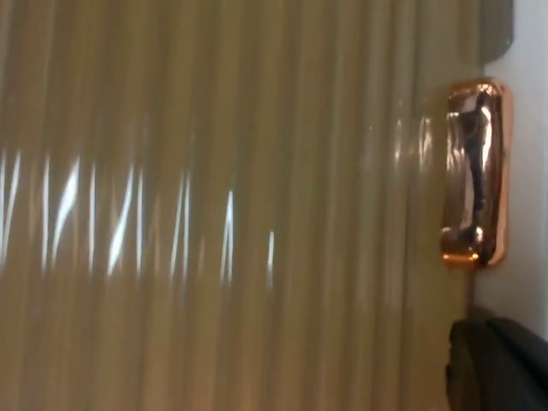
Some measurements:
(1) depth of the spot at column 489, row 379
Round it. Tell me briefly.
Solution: It's roughly 9cm from the lens.
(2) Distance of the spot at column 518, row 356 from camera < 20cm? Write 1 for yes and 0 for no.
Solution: 1
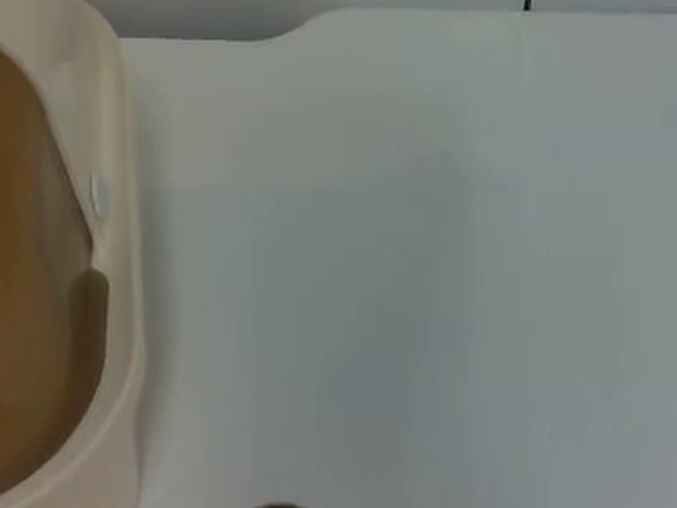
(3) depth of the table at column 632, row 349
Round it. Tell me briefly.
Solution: It's roughly 59cm from the lens.
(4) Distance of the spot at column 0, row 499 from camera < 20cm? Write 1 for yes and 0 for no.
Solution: 0
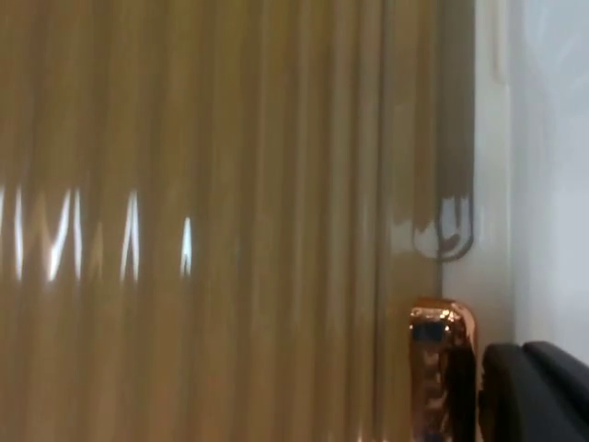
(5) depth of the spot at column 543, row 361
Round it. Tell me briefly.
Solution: It's roughly 11cm from the lens.
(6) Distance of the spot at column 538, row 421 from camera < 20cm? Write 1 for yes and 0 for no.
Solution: 1
